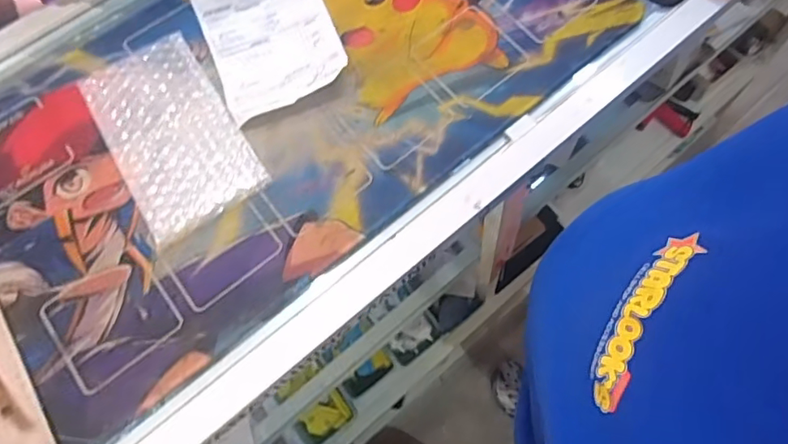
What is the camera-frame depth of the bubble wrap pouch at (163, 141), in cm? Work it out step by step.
Edges: (132, 53), (213, 218)
Physical size across the line of sight ≈ 14.7 cm
Apparent size = √((213 − 132)² + (218 − 53)²) = 184 px
Focal length ≈ 560 px
Distance = focal length × physical size ÷ apparent size = 560 × 14.7 ÷ 184 = 44.7 cm
